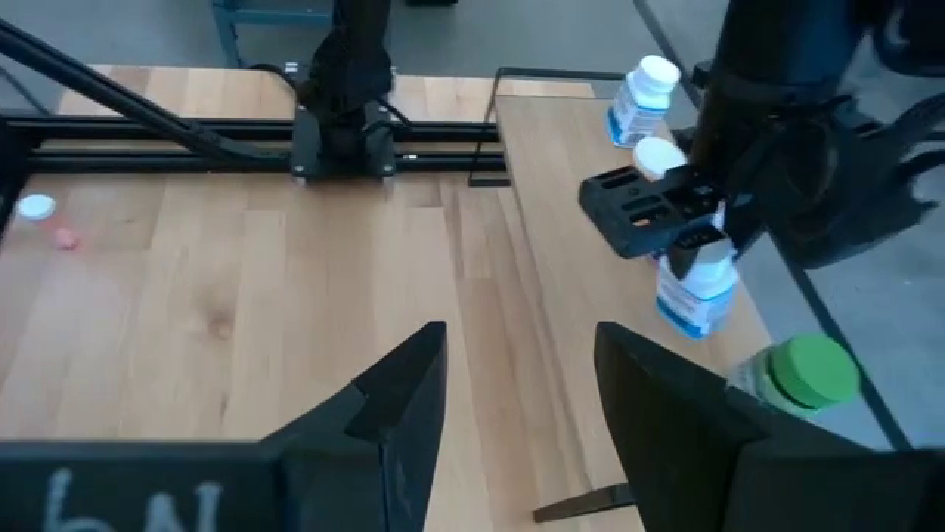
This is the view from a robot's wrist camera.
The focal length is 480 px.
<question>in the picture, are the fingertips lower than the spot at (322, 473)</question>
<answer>No</answer>
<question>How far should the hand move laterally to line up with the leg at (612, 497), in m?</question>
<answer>Right by 0.075m</answer>
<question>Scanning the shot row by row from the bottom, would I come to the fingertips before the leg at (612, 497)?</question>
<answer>No</answer>
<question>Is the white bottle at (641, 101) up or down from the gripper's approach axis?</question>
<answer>Up</answer>
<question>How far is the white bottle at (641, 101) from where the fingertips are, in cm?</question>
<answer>43.3cm</answer>
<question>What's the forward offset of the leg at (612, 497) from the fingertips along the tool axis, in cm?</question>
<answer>12.7cm</answer>
